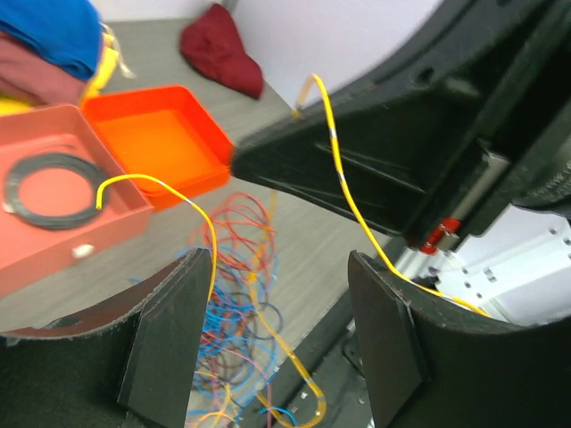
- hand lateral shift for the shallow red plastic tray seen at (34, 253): 25.3 cm to the left.
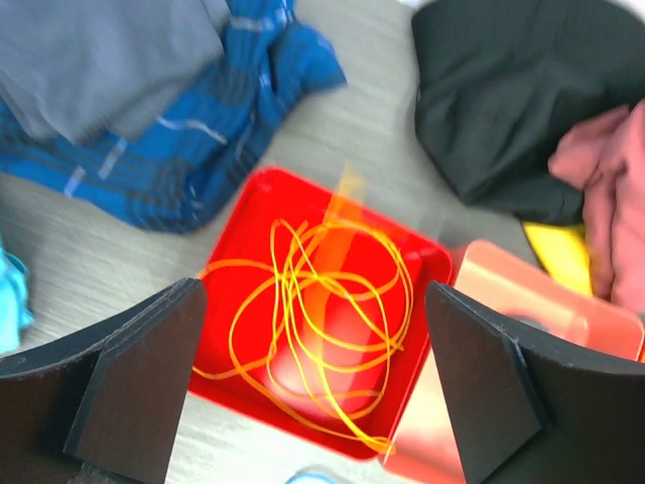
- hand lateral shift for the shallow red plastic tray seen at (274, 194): 4.0 cm to the left.
